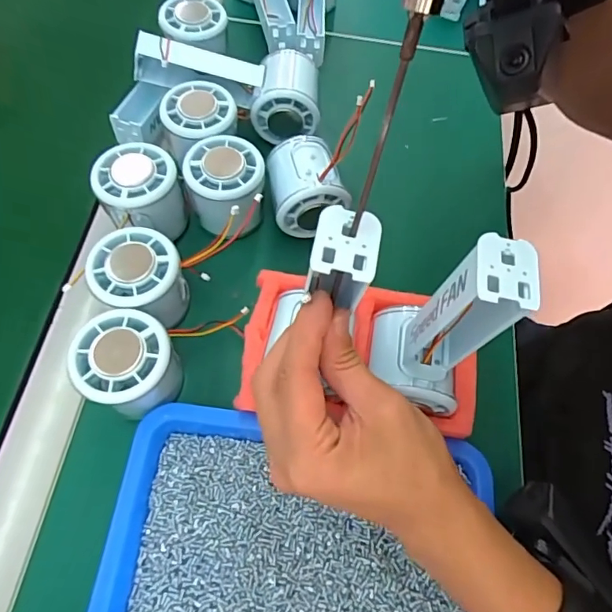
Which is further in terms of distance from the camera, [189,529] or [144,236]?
[144,236]

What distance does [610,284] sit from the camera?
737 mm

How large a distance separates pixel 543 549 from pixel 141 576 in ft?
0.721

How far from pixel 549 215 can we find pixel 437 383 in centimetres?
55.3

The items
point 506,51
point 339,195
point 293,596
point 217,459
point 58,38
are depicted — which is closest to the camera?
point 506,51

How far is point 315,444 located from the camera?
19.0 cm

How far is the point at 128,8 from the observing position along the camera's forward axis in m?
1.722

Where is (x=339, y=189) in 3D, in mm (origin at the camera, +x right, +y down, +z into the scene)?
(24, -83, 340)

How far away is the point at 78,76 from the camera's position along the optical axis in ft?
5.977

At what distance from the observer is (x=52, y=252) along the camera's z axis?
6.726 ft

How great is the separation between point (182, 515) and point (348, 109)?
42.2 centimetres

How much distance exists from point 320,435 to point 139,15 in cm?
205.6

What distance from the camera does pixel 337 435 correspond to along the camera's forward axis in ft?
0.640

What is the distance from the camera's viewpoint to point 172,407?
0.966 ft

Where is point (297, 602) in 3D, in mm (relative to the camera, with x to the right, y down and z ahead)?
(-5, 167, 268)

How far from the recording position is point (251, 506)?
0.291m

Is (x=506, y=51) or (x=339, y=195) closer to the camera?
(x=506, y=51)

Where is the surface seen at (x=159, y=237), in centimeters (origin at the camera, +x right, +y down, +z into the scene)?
(-9.6, -4.5, 31.2)

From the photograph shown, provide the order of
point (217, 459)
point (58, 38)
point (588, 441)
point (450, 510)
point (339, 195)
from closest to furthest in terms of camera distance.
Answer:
1. point (450, 510)
2. point (217, 459)
3. point (339, 195)
4. point (588, 441)
5. point (58, 38)

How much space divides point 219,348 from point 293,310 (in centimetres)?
9.3

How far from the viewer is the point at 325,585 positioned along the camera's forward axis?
27.1 cm

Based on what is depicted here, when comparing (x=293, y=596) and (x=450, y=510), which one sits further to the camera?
(x=293, y=596)

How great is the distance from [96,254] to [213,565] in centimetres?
20.2
